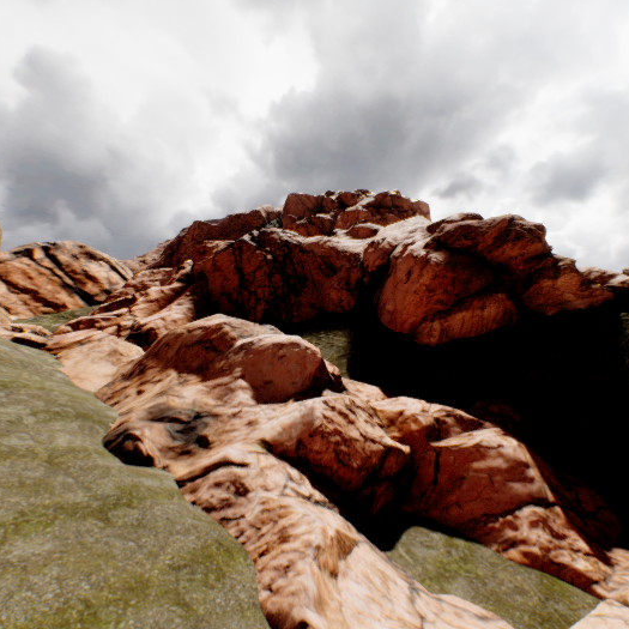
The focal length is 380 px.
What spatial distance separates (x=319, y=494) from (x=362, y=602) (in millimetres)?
4373

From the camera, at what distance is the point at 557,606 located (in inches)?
488

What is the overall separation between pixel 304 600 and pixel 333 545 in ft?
6.50

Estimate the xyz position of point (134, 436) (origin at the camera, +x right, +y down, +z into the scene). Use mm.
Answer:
(-6114, 4130, 13448)

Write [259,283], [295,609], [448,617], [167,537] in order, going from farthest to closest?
[259,283] > [448,617] > [167,537] > [295,609]

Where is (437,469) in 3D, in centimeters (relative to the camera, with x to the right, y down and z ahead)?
(541, 670, 1705)

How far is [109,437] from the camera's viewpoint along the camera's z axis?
1425 cm

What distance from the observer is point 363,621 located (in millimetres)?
8240

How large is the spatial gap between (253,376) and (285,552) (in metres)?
9.73

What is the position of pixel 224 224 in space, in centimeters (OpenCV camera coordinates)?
(-1852, -1875, 7872)

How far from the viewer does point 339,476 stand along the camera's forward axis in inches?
576

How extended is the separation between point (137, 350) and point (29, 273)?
3408cm

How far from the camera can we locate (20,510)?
9.03 m

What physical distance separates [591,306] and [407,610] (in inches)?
934

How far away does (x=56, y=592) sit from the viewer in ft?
23.9

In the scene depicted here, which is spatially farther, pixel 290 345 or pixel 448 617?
pixel 290 345

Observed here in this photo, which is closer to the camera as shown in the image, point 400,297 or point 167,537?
point 167,537

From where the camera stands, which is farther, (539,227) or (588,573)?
(539,227)

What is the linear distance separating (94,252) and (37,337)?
36878mm

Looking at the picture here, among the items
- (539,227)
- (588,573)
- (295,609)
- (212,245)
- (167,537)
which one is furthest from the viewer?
(212,245)

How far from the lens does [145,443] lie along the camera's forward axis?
44.4ft

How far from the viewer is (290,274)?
4131 centimetres

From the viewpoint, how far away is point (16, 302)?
46991 mm
